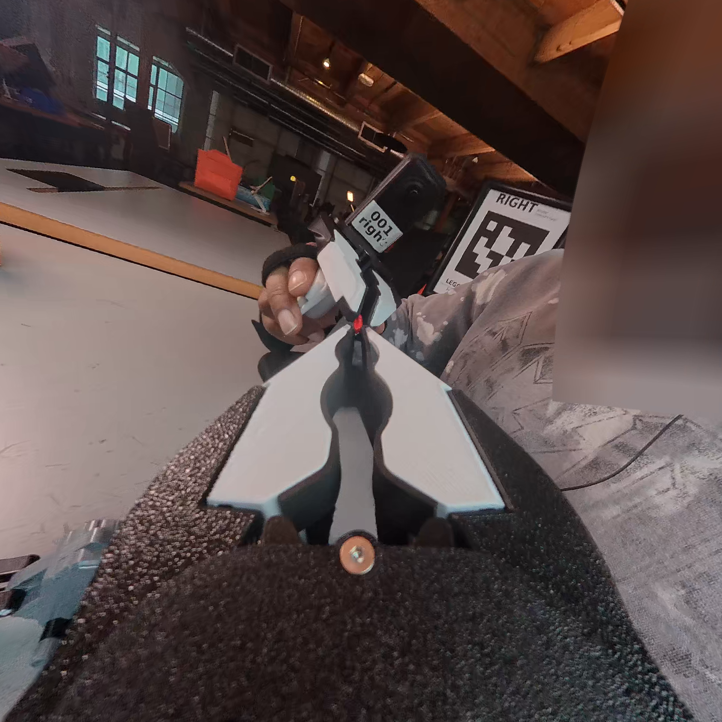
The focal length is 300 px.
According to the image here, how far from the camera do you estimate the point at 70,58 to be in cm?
318.2

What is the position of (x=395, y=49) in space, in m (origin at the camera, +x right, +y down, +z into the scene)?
(0.366, -3.280, 3.189)

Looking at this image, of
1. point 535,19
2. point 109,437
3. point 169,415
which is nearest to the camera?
point 109,437

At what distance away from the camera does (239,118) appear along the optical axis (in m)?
4.993

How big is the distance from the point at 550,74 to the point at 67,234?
15.396 feet

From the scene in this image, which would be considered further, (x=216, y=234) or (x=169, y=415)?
(x=216, y=234)

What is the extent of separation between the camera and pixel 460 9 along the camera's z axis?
2.894 metres

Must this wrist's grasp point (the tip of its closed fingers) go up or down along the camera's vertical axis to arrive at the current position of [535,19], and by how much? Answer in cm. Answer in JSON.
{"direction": "up", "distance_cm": 339.7}

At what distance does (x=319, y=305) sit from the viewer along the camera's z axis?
238 mm

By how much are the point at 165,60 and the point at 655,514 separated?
247.10 inches

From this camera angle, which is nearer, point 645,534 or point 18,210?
point 645,534

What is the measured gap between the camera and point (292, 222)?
436.4cm

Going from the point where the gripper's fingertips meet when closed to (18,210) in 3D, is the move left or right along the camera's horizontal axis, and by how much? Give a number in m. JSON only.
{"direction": "left", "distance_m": 0.588}

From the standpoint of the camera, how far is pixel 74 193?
72.7 centimetres

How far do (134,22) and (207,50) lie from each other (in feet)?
3.468

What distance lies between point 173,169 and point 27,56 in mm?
1603

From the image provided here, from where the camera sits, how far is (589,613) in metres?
0.049

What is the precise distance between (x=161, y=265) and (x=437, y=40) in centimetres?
409.0

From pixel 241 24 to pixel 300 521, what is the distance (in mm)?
6934

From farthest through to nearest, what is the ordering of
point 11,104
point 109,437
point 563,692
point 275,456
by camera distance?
point 11,104, point 109,437, point 275,456, point 563,692

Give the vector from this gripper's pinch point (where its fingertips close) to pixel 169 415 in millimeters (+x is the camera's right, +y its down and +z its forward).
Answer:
(-193, 69, 153)

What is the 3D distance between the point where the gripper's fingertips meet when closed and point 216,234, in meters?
1.014

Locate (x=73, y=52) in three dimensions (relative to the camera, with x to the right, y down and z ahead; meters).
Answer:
(-3.035, -3.258, 3.202)

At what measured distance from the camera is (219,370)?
15.94 inches

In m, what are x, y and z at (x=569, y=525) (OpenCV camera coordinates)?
(0.041, 0.033, 0.060)

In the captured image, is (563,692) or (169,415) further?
(169,415)

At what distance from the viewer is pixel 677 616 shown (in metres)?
0.154
